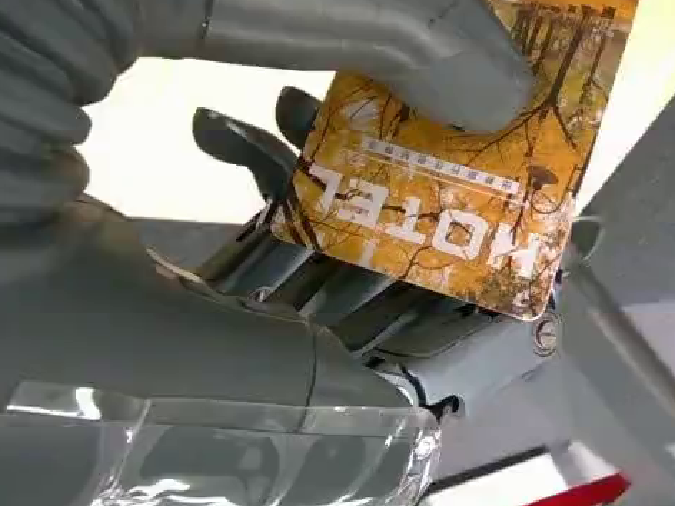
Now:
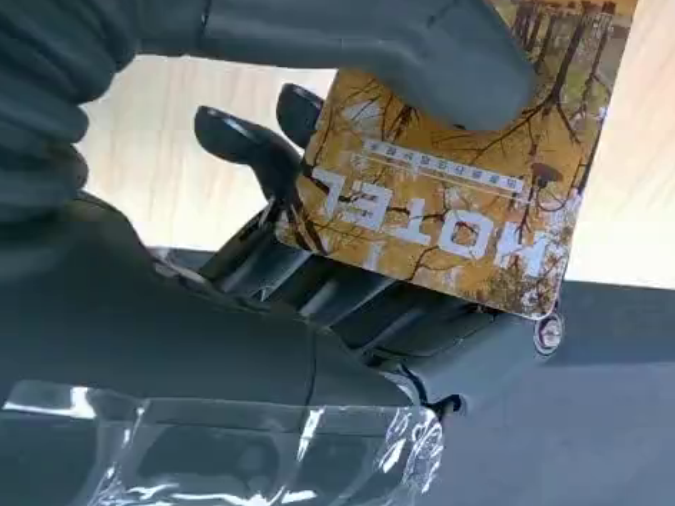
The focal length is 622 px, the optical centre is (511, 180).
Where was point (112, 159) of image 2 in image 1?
out of view
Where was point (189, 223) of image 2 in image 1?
out of view
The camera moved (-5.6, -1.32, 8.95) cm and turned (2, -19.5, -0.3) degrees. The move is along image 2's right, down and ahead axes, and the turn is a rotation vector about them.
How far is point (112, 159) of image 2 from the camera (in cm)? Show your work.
In image 1: out of view, so can't triangulate
Depth ≈ 23.0 cm
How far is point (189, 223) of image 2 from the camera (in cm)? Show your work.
In image 1: out of view, so can't triangulate
Depth ≈ 25.7 cm
